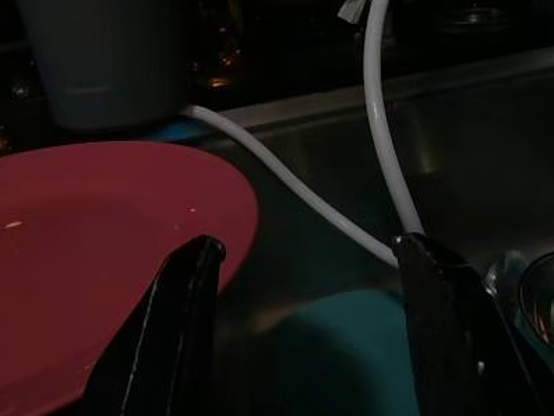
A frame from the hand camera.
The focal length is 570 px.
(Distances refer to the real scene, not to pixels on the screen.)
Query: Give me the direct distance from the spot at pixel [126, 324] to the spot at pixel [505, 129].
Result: Around 19.6 inches.
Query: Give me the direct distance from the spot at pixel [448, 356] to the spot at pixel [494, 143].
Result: Around 18.7 inches.
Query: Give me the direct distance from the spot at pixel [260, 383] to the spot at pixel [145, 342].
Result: Around 15.7 inches.
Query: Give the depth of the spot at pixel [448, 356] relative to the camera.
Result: Around 3.2 inches.
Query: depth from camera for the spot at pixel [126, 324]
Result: Around 3.2 inches.
